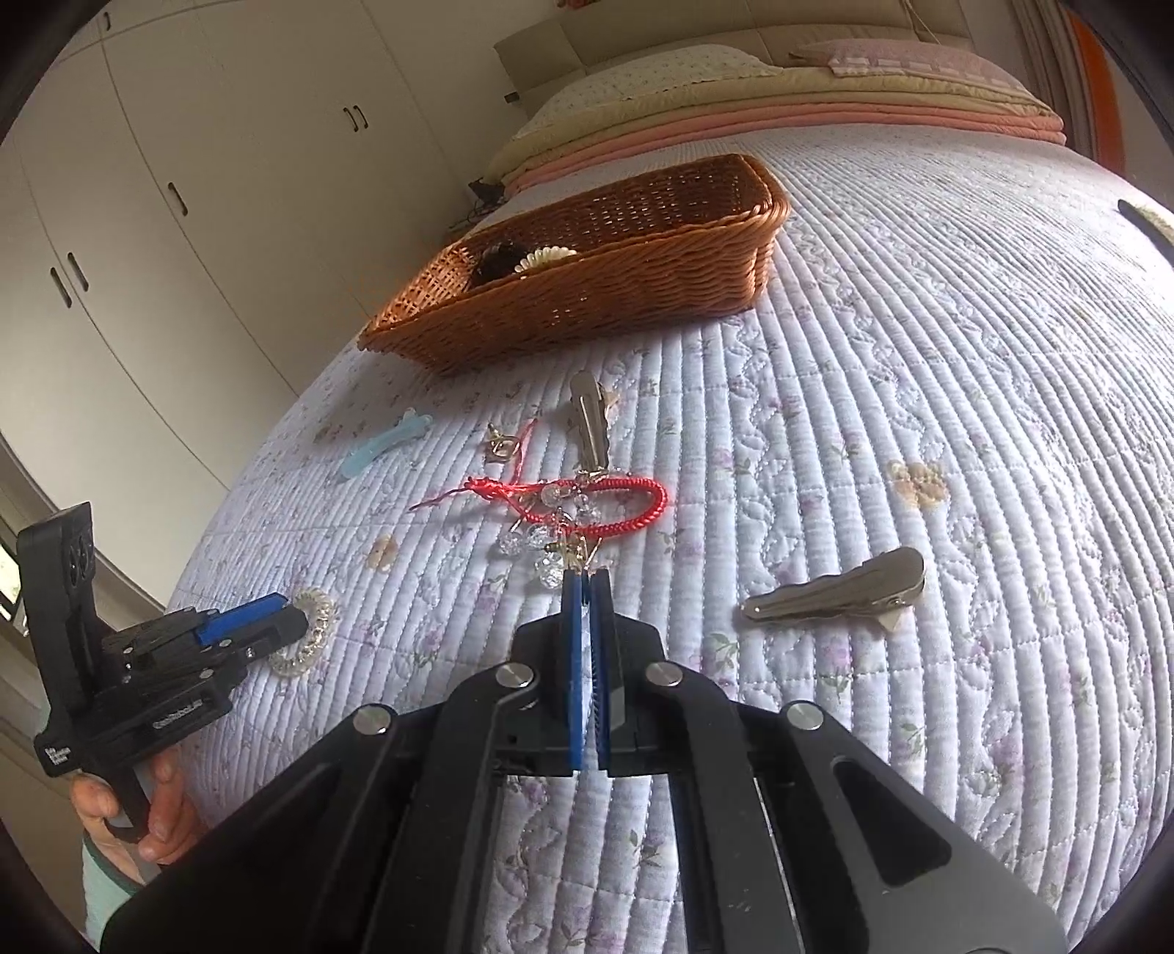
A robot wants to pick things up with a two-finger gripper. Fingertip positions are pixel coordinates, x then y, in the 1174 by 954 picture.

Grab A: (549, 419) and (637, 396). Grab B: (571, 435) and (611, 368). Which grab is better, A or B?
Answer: A

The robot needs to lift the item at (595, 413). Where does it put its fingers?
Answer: [[557, 416], [627, 396]]

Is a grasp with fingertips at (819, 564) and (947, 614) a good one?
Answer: No

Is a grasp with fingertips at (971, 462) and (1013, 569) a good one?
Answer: No

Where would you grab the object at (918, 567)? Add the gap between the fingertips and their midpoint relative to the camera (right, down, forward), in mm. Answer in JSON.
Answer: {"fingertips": [[849, 541], [867, 654]], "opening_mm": 37, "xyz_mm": [78, 34, 110]}

